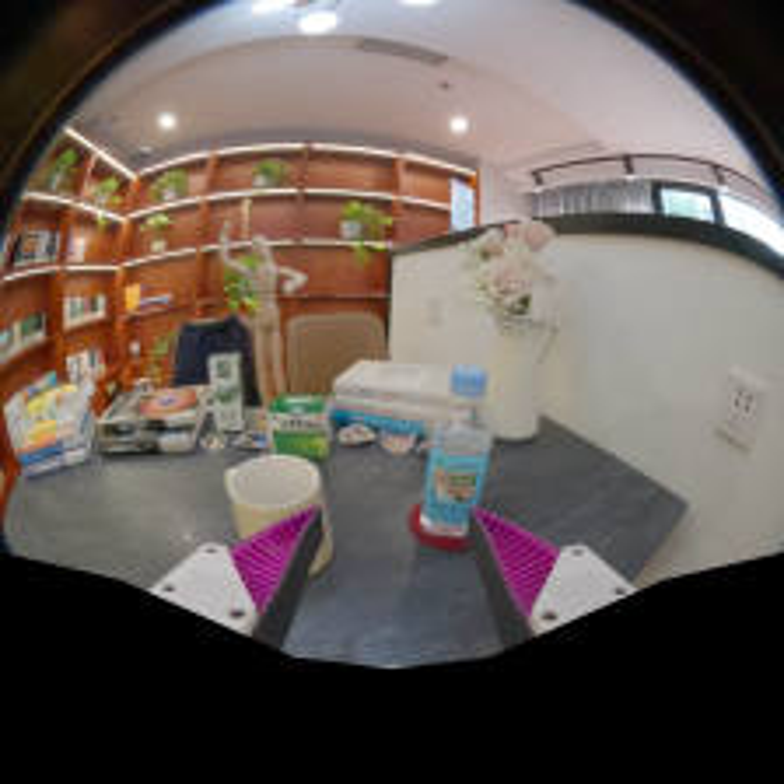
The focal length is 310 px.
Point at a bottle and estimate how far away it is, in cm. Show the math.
Location: (460, 456)
Edge pixels: (432, 448), (488, 456)
Span in the image = √((488 - 432)² + (456 - 448)²) = 57 px
Actual span ≈ 4.9 cm
Depth = focal length · actual span / span in the image = 310 · 4.9 / 57 = 26.6 cm
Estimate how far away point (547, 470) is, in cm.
40.0
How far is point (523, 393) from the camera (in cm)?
46.7
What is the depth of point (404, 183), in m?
2.199
